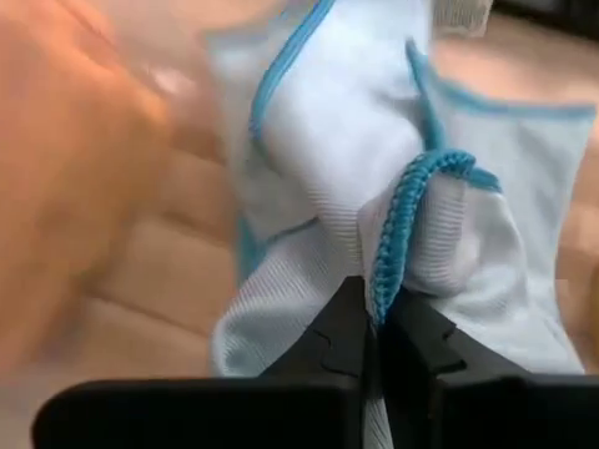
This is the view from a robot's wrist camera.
Please tell me the depth of pixel 0,342 as seen from the camera. I need it in millimetres. A rough figure will do.
Answer:
183 millimetres
Please tell me the depth of pixel 535,95 as seen from the camera. I need it in millimetres. A rough figure will do.
Answer:
215 millimetres
Please tell me the depth of pixel 10,76 as seen from the camera. I need it in millimetres. A rough figure will do.
Answer:
132 millimetres
